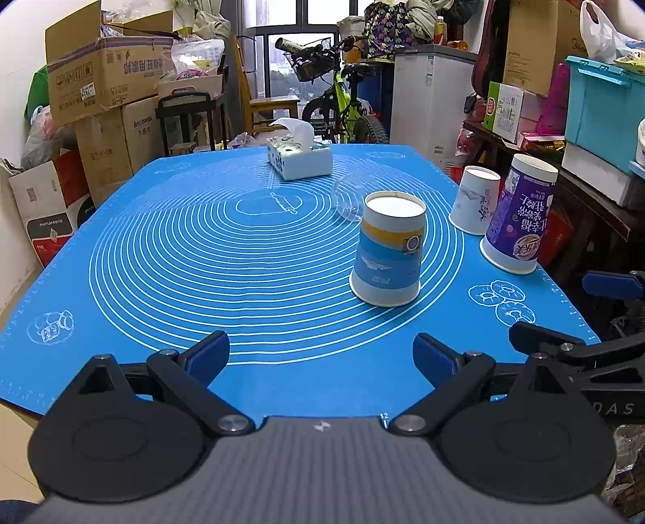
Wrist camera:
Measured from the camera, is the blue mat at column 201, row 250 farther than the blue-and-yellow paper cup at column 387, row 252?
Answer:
yep
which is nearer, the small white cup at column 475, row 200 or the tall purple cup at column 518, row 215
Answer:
tall purple cup
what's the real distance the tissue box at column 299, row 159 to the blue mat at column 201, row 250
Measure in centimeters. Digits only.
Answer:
24.0
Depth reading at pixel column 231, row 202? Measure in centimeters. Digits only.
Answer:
43.2
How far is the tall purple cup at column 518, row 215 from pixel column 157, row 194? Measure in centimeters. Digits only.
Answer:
55.4
